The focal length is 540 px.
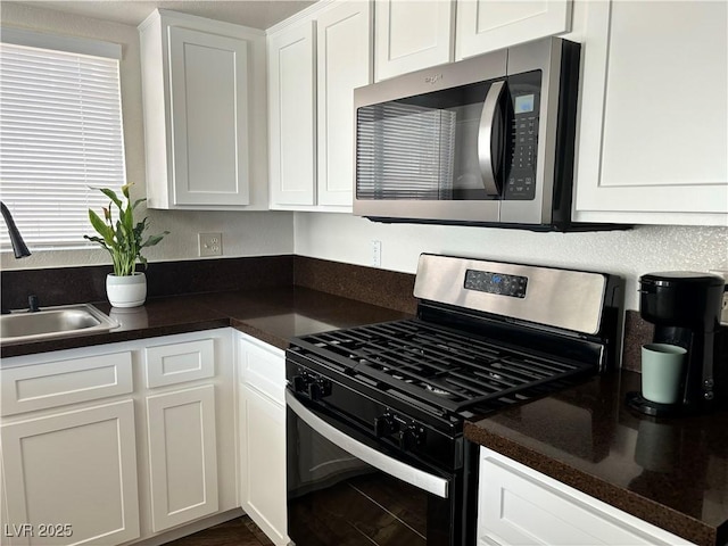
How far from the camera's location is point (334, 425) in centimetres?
149

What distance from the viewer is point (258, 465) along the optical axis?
2057 mm

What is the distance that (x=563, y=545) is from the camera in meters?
0.99

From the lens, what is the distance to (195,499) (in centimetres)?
212

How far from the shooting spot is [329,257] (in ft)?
8.68

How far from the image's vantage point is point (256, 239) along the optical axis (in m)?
2.79

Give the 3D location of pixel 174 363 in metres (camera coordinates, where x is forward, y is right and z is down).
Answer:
(2.00, -0.70, 0.33)

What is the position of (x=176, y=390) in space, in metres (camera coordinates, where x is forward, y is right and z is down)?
(2.02, -0.70, 0.44)

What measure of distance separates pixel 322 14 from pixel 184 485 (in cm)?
187

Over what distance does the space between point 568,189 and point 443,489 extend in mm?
741

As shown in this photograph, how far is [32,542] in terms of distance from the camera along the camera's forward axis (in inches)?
70.6

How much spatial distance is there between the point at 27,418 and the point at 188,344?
547 millimetres

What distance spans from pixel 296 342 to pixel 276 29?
4.62ft

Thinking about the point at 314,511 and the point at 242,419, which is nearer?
the point at 314,511

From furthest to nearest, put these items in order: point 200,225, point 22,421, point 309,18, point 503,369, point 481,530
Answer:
1. point 200,225
2. point 309,18
3. point 22,421
4. point 503,369
5. point 481,530

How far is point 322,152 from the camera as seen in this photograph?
2102mm

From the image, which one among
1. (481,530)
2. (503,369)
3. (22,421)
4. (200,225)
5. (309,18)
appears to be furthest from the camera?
(200,225)

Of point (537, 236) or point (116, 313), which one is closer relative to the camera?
point (537, 236)

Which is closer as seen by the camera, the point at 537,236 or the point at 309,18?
the point at 537,236

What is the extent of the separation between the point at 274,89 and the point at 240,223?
27.5 inches

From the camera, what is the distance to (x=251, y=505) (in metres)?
2.14

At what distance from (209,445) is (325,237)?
109 centimetres

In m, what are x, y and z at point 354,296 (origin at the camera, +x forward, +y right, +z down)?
(2.46, -0.04, 0.11)
